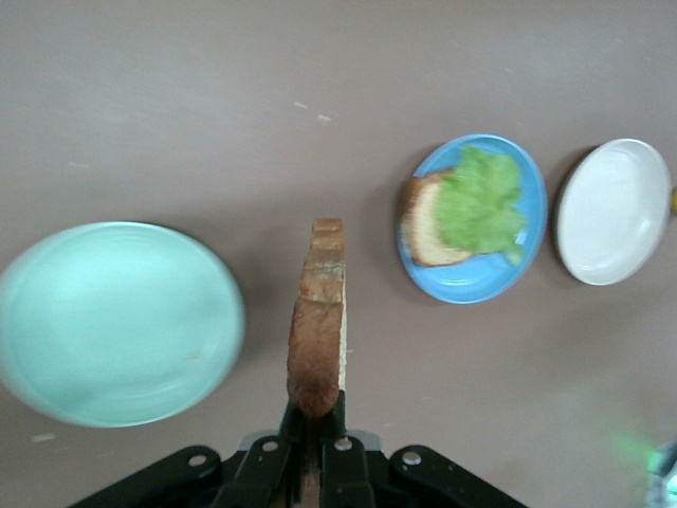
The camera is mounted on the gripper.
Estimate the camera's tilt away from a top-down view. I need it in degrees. 23
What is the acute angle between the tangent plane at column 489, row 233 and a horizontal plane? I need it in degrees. 8
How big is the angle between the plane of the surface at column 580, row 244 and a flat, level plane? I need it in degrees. 8
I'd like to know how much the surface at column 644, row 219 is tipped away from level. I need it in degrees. 14
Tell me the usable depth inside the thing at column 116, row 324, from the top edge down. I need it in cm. 1.3
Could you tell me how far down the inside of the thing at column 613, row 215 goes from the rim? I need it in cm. 1.5
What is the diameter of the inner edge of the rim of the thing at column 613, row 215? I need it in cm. 19.4
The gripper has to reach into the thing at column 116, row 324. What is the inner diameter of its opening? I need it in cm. 18.9
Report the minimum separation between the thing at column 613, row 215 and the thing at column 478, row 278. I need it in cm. 2.1
